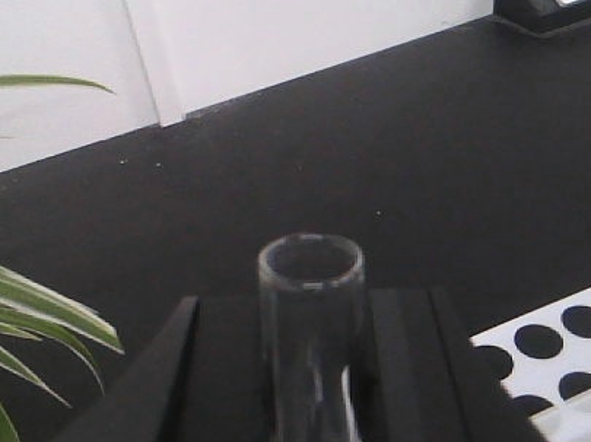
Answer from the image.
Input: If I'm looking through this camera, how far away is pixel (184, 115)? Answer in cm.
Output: 78.6 cm
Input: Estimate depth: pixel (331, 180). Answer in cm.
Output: 65.5 cm
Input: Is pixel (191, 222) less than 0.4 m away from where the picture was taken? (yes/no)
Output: no
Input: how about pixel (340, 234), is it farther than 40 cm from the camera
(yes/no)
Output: yes
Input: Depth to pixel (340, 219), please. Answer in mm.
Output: 606 mm
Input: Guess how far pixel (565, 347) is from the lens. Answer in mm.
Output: 352 mm
